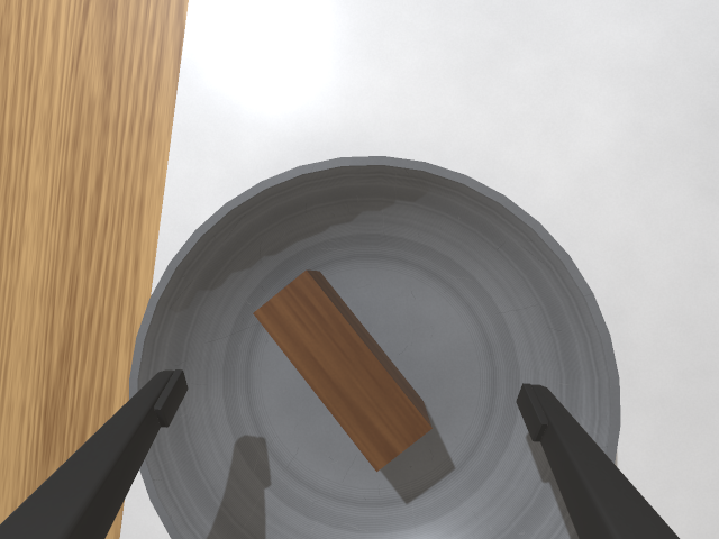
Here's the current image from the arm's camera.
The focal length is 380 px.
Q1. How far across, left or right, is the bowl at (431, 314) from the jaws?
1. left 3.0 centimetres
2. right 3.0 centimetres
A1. 2. right 3.0 centimetres

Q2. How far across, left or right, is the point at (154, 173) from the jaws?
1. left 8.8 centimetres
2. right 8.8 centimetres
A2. 1. left 8.8 centimetres

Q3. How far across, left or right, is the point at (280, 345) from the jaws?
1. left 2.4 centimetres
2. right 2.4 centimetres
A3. 1. left 2.4 centimetres

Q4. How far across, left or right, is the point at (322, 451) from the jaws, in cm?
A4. Left 1.3 centimetres

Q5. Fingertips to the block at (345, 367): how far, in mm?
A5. 8 millimetres

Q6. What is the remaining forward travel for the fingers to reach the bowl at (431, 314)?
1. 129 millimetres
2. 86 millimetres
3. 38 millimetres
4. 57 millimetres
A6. 3. 38 millimetres

